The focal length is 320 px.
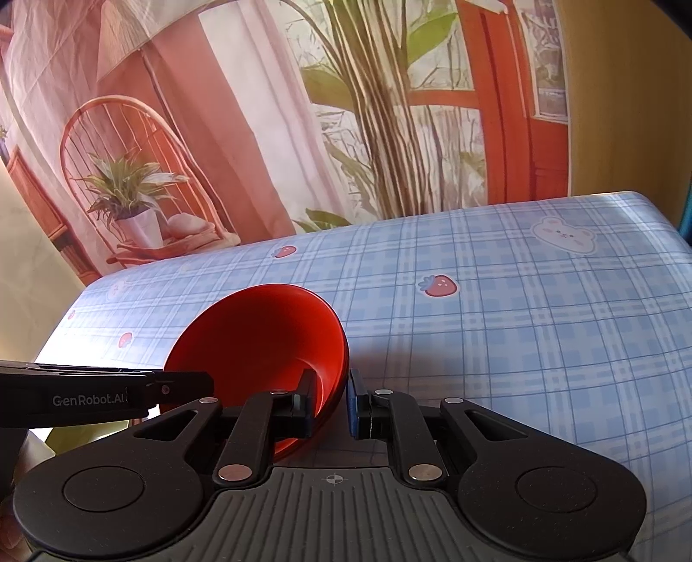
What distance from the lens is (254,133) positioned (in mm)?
382

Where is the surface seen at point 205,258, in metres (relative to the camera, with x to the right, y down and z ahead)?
(-0.171, -0.059, 0.419)

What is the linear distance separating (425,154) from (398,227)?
10.5 cm

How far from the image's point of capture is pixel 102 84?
0.332m

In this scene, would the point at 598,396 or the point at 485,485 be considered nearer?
the point at 485,485

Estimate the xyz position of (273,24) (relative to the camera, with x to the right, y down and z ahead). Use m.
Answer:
(-0.064, -0.311, 0.261)

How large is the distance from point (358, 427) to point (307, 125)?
36.9cm

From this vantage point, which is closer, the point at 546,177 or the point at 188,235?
the point at 546,177

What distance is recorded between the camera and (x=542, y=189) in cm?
30.3

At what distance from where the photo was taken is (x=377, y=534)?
41 mm

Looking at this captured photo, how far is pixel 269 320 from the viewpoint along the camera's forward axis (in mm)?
197

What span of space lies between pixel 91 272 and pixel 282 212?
71.2cm

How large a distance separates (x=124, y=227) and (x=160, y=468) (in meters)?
0.689

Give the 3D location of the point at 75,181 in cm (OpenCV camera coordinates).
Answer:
(-56.0, -26.4, 51.1)

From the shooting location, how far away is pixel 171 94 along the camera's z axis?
344 mm

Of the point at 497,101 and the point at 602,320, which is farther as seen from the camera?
the point at 497,101

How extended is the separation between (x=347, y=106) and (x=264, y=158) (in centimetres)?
13.9

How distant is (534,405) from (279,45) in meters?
0.414

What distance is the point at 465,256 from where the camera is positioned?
0.850 ft

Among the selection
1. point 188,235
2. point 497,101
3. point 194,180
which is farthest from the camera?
point 188,235

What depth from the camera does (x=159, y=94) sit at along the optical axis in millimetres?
344

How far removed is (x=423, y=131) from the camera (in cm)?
32.1

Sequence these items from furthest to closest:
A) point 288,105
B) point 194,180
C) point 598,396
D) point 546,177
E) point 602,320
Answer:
point 194,180 → point 288,105 → point 546,177 → point 602,320 → point 598,396
